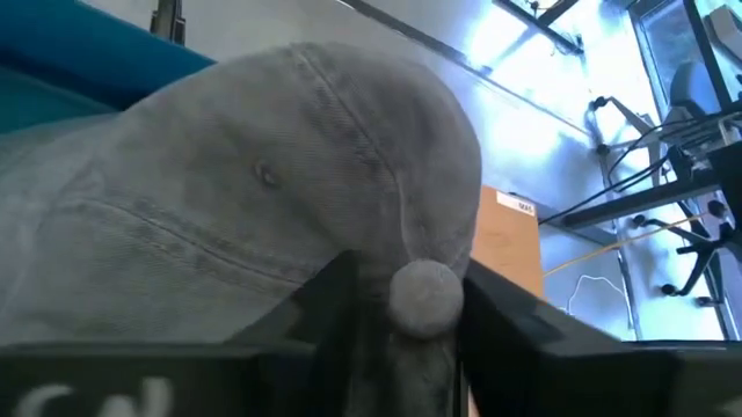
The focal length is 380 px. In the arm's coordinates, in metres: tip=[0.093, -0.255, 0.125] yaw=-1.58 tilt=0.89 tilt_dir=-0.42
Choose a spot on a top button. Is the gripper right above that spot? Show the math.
Top button: pixel (426, 291)
Spot straight below the gripper: (407, 273)
Error right in the picture ~ -0.011 m (as if seen from straight overhead; perspective puts the point's pixel right of the landing spot)
Error up in the picture ~ -0.011 m
Picture right, in the arm's axes = (cos(yaw), sin(yaw)) = (cos(-1.58), sin(-1.58)) = (-0.009, -1.000)
Picture up, in the arm's axes = (-sin(yaw), cos(yaw)) = (1.000, -0.009)
Move = error right * picture right + error up * picture up = -0.011 * (-0.009, -1.000) + (-0.011) * (1.000, -0.009) = (-0.011, 0.011) m
Target = tip + move = (0.093, -0.255) + (-0.011, 0.011) = (0.082, -0.244) m
Length of the move = sqrt((-0.011)**2 + 0.011**2) = 0.016 m
Lined up (within 0.02 m)? 0.016 < 0.02, so yes
